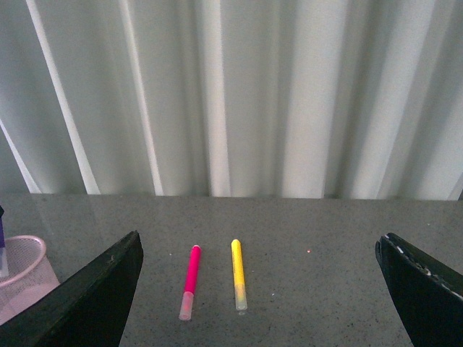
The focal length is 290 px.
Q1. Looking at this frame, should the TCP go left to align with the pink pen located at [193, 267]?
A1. Yes.

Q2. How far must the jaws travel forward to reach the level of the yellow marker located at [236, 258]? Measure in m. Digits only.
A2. 0.266

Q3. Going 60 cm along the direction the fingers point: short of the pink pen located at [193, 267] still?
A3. No.

